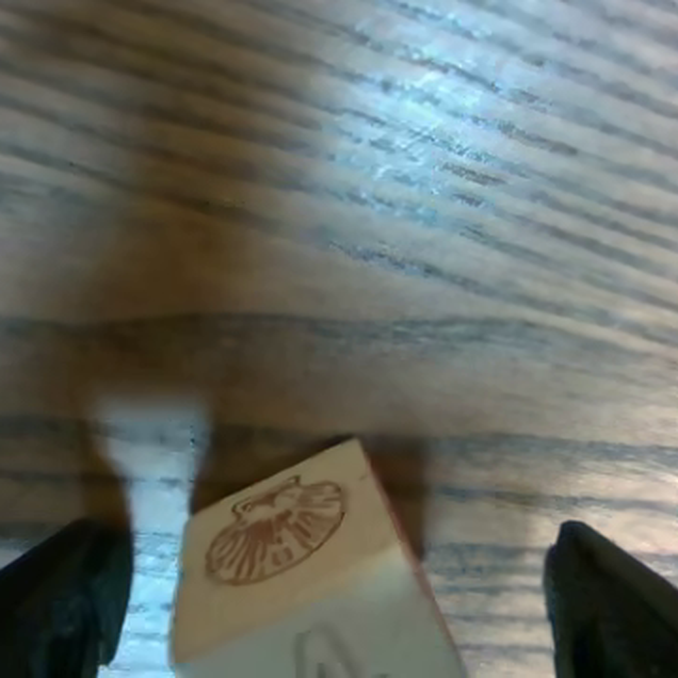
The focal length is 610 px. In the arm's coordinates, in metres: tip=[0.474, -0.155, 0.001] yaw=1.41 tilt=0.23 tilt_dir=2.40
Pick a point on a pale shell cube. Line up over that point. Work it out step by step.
Pale shell cube: at (294, 547)
Where the gripper would land: (306, 556)
Error right in the picture ~ -0.003 m
Error up in the picture ~ 0.011 m
Picture right, in the arm's axes = (cos(yaw), sin(yaw)) = (cos(1.41), sin(1.41)) = (0.160, 0.987)
Picture up, in the arm's axes = (-sin(yaw), cos(yaw)) = (-0.987, 0.160)
Move = error right * picture right + error up * picture up = -0.003 * (0.160, 0.987) + 0.011 * (-0.987, 0.160) = (-0.011, -0.001) m
Target = tip + move = (0.474, -0.155) + (-0.011, -0.001) = (0.463, -0.156) m
Distance to move = sqrt((-0.011)**2 + (-0.001)**2) = 0.011 m
Lined up to begin with (within 0.02 m)? 0.011 < 0.02, so yes
